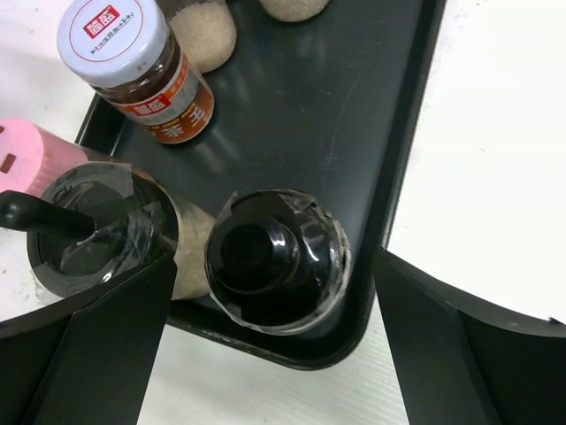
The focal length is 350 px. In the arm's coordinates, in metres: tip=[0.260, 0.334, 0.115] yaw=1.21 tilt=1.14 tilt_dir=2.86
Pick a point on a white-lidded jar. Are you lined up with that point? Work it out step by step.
White-lidded jar: pixel (118, 44)
Where the gripper would land, going straight down: (301, 279)
Gap right in the image: about -0.083 m
Gap up in the image: about 0.117 m
Image right, in the arm's axes = (cos(yaw), sin(yaw)) = (cos(1.21), sin(1.21)) = (0.353, 0.936)
Image up, in the arm's axes = (-sin(yaw), cos(yaw)) = (-0.936, 0.353)
Move = gap right * image right + gap up * image up = -0.083 * (0.353, 0.936) + 0.117 * (-0.936, 0.353) = (-0.139, -0.036) m
Goal = tip + move = (0.260, 0.334) + (-0.139, -0.036) = (0.121, 0.298) m
Length of the move = sqrt((-0.139)^2 + (-0.036)^2) = 0.144 m
Lined up (within 0.02 m)? 0.144 >= 0.02, so no
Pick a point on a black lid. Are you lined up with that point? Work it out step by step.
Black lid: pixel (133, 212)
Where the gripper would land, going straight down: (301, 279)
Gap right in the image: about -0.058 m
Gap up in the image: about 0.021 m
Image right, in the arm's axes = (cos(yaw), sin(yaw)) = (cos(1.21), sin(1.21)) = (0.353, 0.936)
Image up, in the arm's axes = (-sin(yaw), cos(yaw)) = (-0.936, 0.353)
Move = gap right * image right + gap up * image up = -0.058 * (0.353, 0.936) + 0.021 * (-0.936, 0.353) = (-0.040, -0.047) m
Goal = tip + move = (0.260, 0.334) + (-0.040, -0.047) = (0.220, 0.287) m
Length of the move = sqrt((-0.040)^2 + (-0.047)^2) = 0.062 m
Lined up (within 0.02 m)? 0.062 >= 0.02, so no
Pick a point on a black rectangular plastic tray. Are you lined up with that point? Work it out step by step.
Black rectangular plastic tray: pixel (319, 96)
Where the gripper would land, going straight down: (301, 279)
Gap right in the image: about 0.018 m
Gap up in the image: about 0.136 m
Image right, in the arm's axes = (cos(yaw), sin(yaw)) = (cos(1.21), sin(1.21)) = (0.353, 0.936)
Image up, in the arm's axes = (-sin(yaw), cos(yaw)) = (-0.936, 0.353)
Move = gap right * image right + gap up * image up = 0.018 * (0.353, 0.936) + 0.136 * (-0.936, 0.353) = (-0.121, 0.065) m
Goal = tip + move = (0.260, 0.334) + (-0.121, 0.065) = (0.139, 0.399) m
Length of the move = sqrt((-0.121)^2 + 0.065^2) = 0.137 m
Lined up (within 0.02 m)? 0.137 >= 0.02, so no
